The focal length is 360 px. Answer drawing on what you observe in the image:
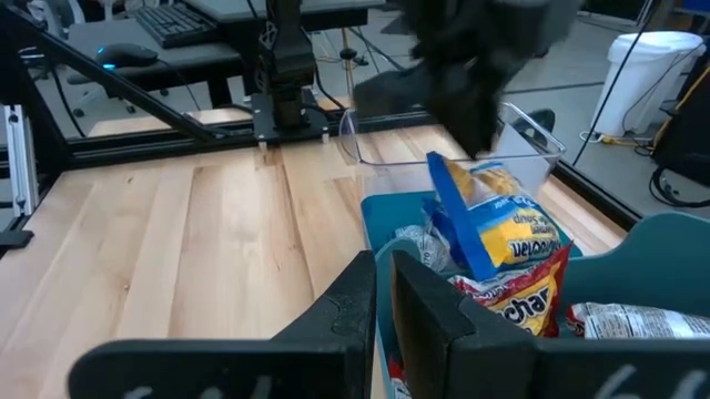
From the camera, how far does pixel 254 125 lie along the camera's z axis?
63.0cm

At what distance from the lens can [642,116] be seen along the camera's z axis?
7.513 ft

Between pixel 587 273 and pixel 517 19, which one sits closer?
pixel 517 19

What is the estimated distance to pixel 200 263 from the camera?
39.6 cm

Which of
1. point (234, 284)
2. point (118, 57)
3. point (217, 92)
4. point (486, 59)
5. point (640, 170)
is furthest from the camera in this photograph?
point (640, 170)

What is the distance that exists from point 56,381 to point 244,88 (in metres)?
0.73

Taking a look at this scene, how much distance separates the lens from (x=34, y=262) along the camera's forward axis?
396 mm

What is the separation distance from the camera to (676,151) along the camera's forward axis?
188.3 cm

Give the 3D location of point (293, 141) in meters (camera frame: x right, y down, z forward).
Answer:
(-0.099, -0.102, 0.610)

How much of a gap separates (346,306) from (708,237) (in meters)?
0.33

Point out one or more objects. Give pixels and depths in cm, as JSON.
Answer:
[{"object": "bin", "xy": [638, 268], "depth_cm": 29.4}]

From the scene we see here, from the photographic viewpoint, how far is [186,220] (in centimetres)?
45.5

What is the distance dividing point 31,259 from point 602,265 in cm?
57.8

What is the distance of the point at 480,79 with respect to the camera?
10.82 inches

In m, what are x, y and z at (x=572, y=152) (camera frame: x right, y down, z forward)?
(1.321, -0.295, 2.140)

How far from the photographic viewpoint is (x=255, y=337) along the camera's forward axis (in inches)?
12.76

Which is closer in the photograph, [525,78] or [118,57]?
[118,57]

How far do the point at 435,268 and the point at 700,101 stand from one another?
7.209 feet
